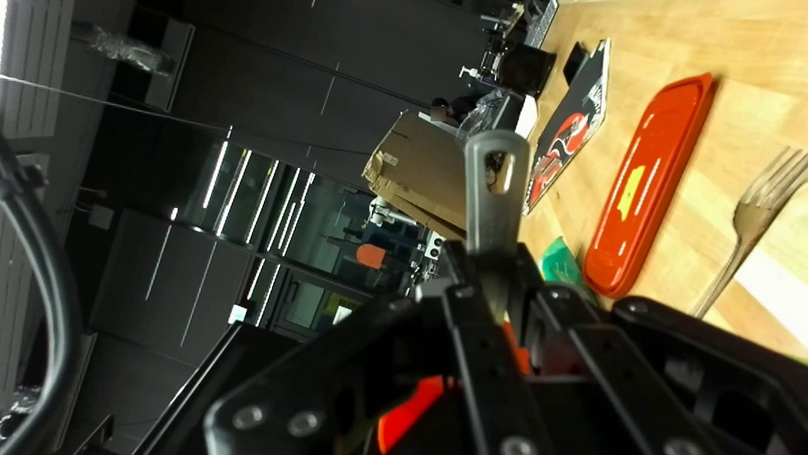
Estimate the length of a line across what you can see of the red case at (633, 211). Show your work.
Physical size ~ 23.7 cm
Endpoints: (598, 292), (692, 76)
Size in pixels = sqrt((692 - 598)**2 + (292 - 76)**2) = 236 px
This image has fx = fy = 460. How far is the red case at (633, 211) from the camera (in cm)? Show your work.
Distance = focal length * physical size / size in pixels = 460 * 23.7 / 236 = 46.2 cm
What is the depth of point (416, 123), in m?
1.585
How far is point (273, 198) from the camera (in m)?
5.028
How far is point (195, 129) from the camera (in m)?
4.888
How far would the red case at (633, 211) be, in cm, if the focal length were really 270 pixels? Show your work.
Distance = focal length * physical size / size in pixels = 270 * 23.7 / 236 = 27.1 cm
